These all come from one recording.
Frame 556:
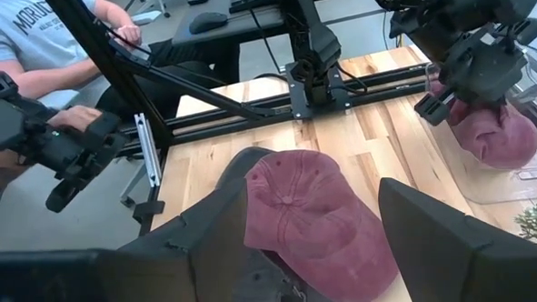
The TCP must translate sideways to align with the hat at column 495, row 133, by 257 mm right.
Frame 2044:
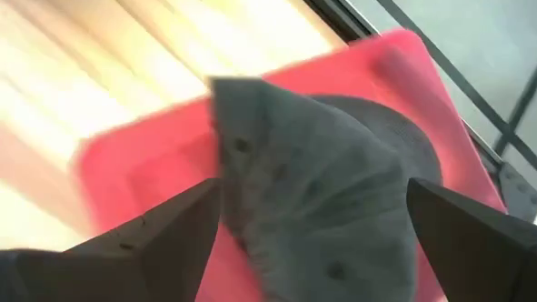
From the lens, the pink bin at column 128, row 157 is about 213 mm away.
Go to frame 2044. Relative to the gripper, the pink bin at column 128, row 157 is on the left.
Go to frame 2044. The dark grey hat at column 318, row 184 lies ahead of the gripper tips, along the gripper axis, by 44 mm.
